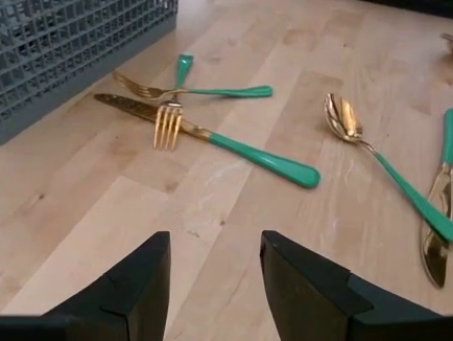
1. Is the gap between the fingertips and the teal handle at (292, 171) smaller than 50cm?
Yep
2. How far off is the fork at (151, 93) from the hand's fingertips? Tell me briefly.
24.7cm.
3. Please give the horizontal and the vertical move that line up the jaws with the basket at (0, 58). Tell me briefly.
15.0cm to the left and 6.4cm up, then it's aligned.
4. Are my fingertips within 10cm of the spoon at (339, 113)?
Nope
